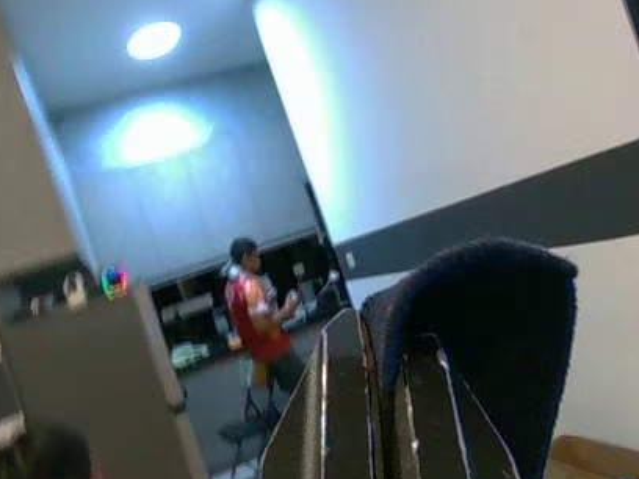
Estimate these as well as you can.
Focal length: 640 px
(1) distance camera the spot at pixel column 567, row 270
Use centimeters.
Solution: 10.2
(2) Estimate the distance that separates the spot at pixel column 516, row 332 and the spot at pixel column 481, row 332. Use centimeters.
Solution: 0.6
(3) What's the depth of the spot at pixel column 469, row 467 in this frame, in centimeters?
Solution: 7.1
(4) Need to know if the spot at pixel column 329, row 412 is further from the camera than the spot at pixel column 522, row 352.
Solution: No.
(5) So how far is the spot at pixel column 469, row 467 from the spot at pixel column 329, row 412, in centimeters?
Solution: 1.7
